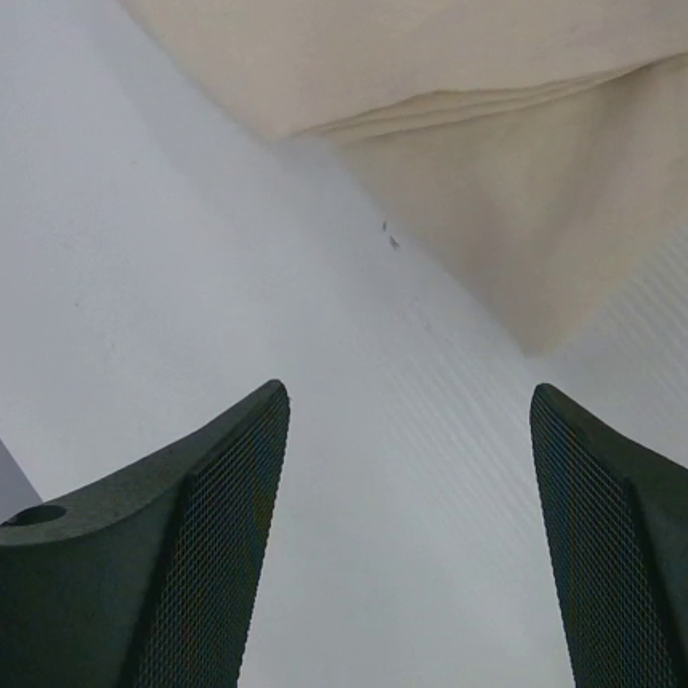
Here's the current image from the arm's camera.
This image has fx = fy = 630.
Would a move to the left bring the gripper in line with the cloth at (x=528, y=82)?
no
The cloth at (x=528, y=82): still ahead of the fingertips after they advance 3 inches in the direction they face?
yes
